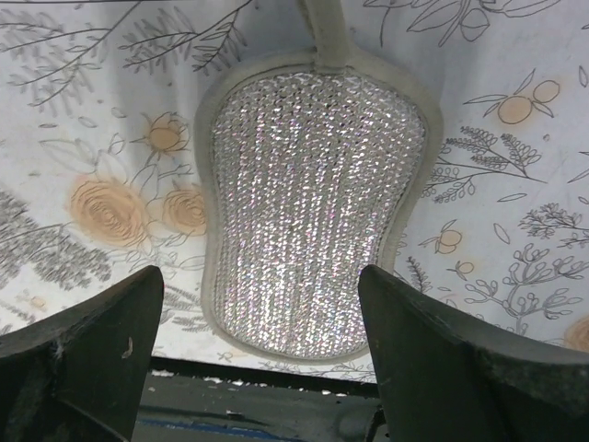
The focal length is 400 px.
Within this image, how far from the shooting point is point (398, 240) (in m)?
0.18

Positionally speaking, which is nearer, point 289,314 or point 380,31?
point 380,31

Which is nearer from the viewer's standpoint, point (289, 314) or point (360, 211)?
point (360, 211)

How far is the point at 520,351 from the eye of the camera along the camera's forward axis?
0.248ft

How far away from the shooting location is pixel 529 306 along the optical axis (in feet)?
0.68

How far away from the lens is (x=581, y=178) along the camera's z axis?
6.59 inches

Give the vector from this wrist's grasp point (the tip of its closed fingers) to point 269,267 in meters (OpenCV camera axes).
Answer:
(0.001, 0.002, 0.041)

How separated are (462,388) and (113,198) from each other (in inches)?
6.44

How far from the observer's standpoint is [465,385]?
0.244ft

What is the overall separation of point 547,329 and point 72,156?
25.0 cm

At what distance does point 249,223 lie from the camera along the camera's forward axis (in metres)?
0.18

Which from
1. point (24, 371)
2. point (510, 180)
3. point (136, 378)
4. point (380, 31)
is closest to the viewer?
point (24, 371)

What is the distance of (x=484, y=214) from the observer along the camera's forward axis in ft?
0.58

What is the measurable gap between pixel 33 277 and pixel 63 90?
11.7cm

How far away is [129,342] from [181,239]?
0.09 m

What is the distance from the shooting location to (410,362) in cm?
10.0

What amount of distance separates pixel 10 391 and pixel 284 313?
0.15m

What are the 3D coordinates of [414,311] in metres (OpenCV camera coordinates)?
(0.030, 0.023, 0.101)

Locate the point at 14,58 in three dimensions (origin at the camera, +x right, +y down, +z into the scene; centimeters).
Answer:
(-11.1, -6.4, 14.8)

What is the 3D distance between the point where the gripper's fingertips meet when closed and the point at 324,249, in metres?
0.04

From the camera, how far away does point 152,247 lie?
0.20 metres

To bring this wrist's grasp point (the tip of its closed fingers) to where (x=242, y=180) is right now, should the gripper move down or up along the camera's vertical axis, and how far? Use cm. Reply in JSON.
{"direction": "up", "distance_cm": 3.7}

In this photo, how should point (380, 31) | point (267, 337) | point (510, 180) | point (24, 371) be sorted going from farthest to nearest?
point (267, 337) → point (510, 180) → point (380, 31) → point (24, 371)

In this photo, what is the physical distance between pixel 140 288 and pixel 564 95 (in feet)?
0.53

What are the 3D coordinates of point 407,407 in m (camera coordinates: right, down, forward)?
(0.029, 0.048, 0.103)

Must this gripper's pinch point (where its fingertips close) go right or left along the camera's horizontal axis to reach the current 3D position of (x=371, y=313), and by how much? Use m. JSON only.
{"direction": "right", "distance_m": 0.039}
